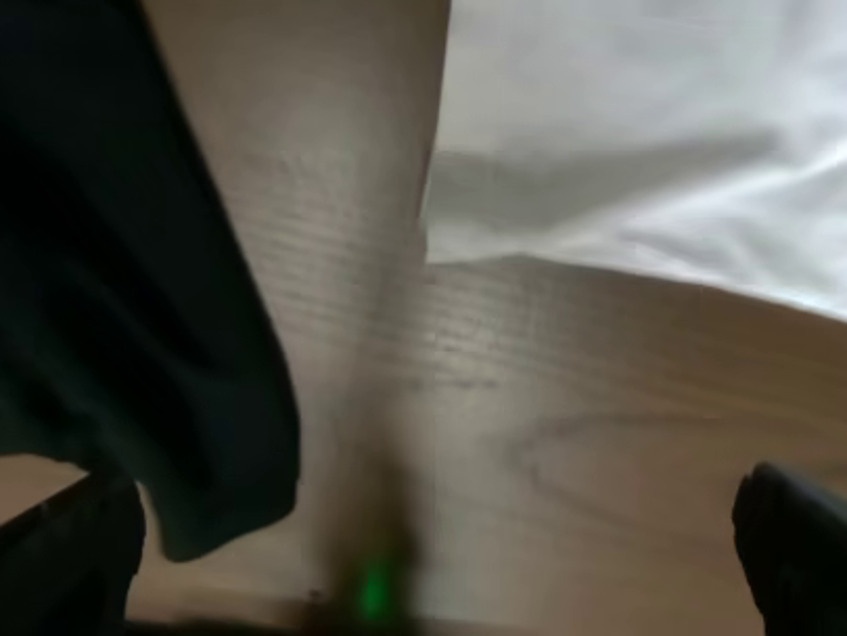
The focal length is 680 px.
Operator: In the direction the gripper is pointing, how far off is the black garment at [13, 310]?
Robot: about 11.5 centimeters
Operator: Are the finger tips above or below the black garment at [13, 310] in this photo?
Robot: below
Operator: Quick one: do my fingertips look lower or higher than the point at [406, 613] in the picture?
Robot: higher
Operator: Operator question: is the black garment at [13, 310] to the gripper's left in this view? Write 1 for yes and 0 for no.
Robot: 1
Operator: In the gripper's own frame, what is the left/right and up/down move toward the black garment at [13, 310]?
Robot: left by 13.6 centimeters; down by 3.7 centimeters
